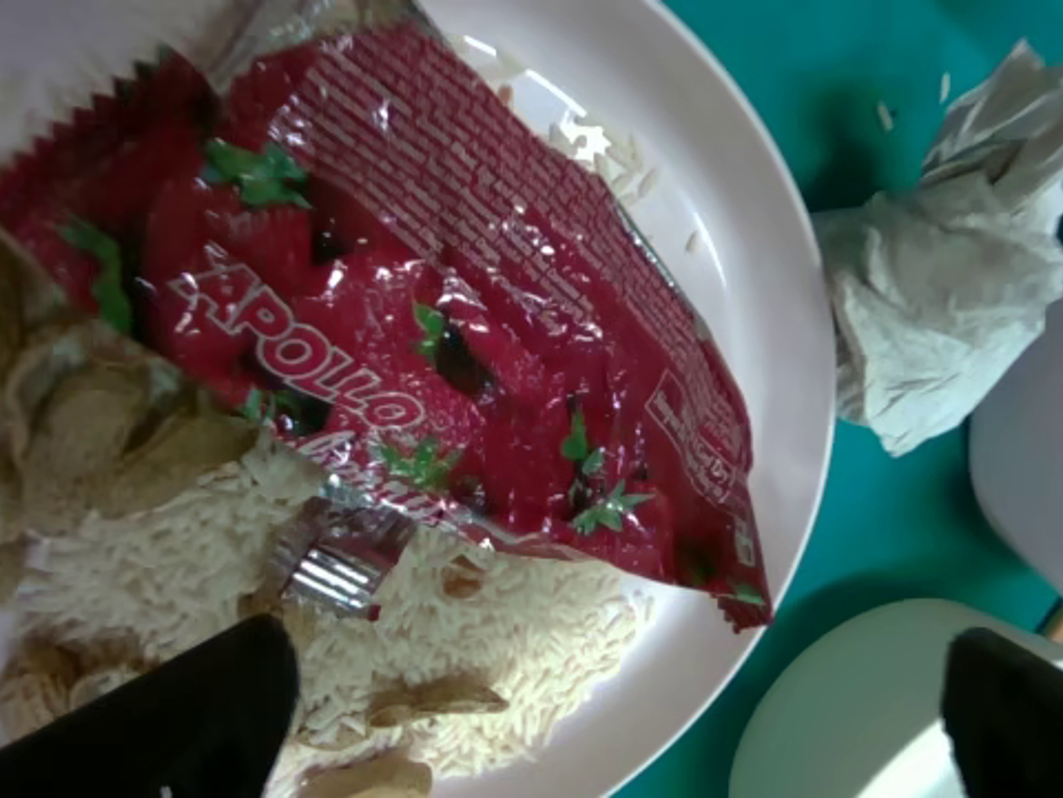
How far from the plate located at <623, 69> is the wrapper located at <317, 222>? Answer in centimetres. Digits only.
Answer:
6.1
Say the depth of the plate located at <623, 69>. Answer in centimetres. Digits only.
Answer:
12.2
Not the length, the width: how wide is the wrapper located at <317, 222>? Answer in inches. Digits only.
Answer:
2.1
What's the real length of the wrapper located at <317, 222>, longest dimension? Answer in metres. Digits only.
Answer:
0.105
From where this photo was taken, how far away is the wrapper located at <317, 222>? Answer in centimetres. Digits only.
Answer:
8.8
